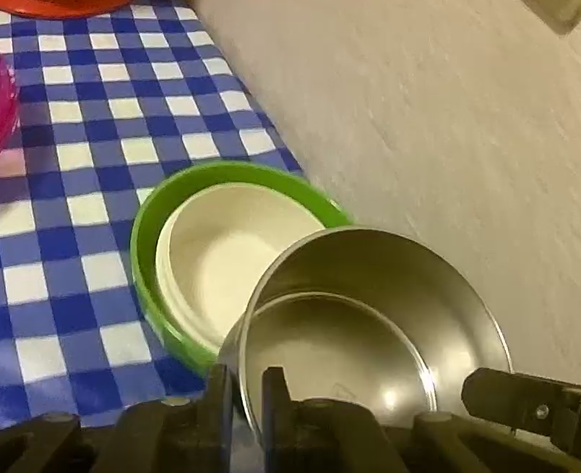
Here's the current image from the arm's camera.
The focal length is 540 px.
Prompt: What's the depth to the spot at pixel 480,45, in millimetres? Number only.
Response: 322

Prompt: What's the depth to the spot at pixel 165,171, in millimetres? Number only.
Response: 429

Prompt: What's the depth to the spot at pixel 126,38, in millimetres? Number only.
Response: 525

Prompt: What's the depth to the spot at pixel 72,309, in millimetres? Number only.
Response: 324

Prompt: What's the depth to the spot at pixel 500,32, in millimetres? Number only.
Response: 307

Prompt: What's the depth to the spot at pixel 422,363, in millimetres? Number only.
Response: 214

